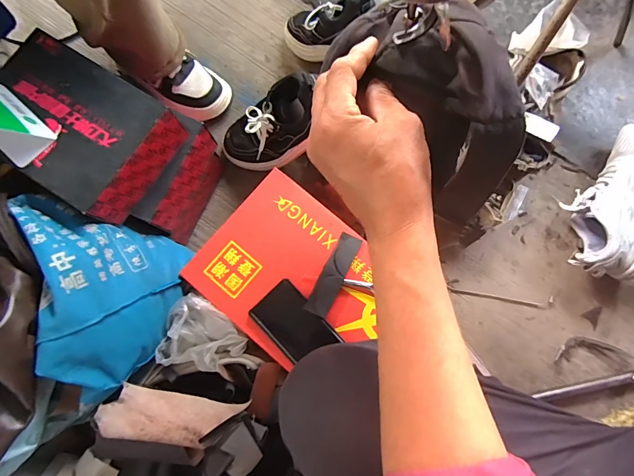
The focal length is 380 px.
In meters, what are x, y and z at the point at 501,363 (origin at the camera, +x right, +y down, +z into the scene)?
(0.323, 0.219, 0.646)

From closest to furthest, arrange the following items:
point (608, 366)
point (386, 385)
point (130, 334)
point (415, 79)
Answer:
1. point (386, 385)
2. point (415, 79)
3. point (130, 334)
4. point (608, 366)

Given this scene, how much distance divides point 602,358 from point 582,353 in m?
0.03

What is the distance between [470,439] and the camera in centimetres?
22.4

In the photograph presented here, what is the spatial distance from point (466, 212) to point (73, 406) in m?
0.50

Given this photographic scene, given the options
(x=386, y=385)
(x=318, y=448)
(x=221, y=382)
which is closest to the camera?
(x=386, y=385)

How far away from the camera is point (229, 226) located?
58.3 centimetres

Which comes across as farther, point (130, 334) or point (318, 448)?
point (130, 334)

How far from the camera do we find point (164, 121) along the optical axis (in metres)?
0.50

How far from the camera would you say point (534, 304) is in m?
0.66

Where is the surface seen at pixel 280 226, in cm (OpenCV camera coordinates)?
(-5.4, -1.8, 58.3)

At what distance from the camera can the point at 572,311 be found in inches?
25.79

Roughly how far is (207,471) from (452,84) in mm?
517

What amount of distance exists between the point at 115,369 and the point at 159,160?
27.5 centimetres

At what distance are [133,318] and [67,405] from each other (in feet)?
0.40

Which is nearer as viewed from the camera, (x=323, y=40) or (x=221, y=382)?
(x=221, y=382)

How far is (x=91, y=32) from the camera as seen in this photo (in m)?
0.54

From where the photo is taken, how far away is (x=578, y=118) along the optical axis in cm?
71.5

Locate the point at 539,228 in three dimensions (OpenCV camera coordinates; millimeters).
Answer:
(415, -17, 688)

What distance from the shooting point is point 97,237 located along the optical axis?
0.49 meters

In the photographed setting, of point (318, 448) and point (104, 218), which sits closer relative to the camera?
point (318, 448)

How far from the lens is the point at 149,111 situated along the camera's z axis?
19.19 inches

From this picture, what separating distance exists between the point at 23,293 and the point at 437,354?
0.44m
